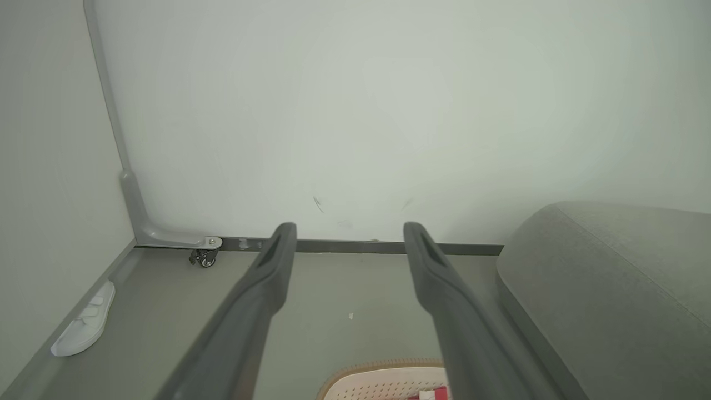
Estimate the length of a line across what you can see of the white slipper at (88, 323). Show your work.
Actual span ≈ 5.7 cm
Opposite edges: (79, 315), (101, 334)
Span in pixels = √((101 - 79)² + (334 - 315)²) = 29 px
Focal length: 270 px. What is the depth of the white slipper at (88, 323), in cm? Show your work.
Depth = focal length · actual span / span in pixels = 270 · 5.7 / 29 = 53.1 cm
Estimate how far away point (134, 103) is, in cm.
57.8
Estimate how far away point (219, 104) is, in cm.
60.4
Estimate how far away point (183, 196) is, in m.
0.701
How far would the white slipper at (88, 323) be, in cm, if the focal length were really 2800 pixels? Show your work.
Depth = focal length · actual span / span in pixels = 2800 · 5.7 / 29 = 550.3 cm
